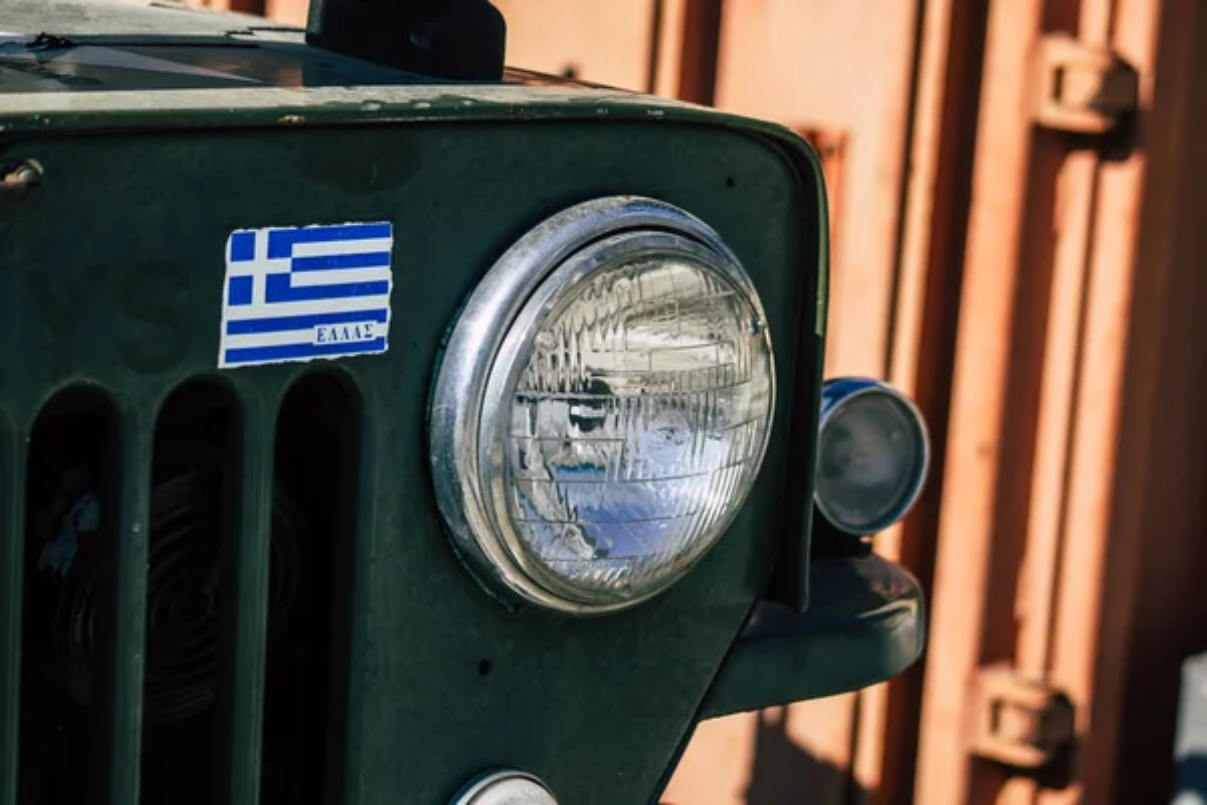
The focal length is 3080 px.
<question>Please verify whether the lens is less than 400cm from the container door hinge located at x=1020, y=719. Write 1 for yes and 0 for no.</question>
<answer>1</answer>
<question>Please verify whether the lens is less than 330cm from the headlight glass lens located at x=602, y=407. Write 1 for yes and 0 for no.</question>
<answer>1</answer>
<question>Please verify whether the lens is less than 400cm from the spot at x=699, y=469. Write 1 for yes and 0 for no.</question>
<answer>1</answer>
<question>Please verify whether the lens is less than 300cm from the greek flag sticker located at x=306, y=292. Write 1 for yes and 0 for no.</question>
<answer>1</answer>
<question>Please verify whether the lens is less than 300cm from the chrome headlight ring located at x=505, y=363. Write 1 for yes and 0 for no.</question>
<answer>1</answer>
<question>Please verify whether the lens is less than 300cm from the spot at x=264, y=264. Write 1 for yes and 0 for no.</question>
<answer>1</answer>
